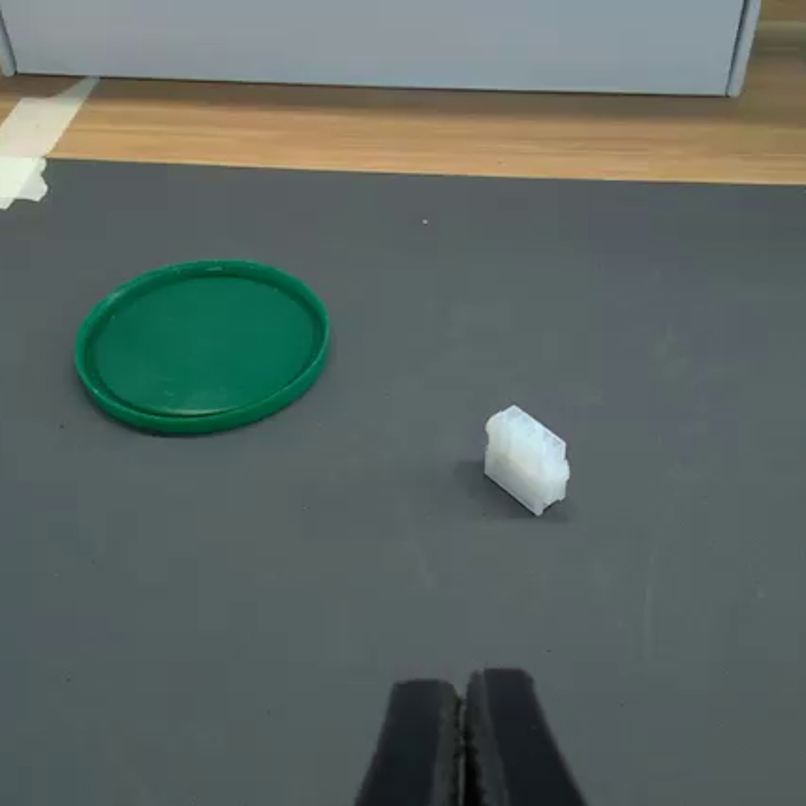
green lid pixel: (201, 346)
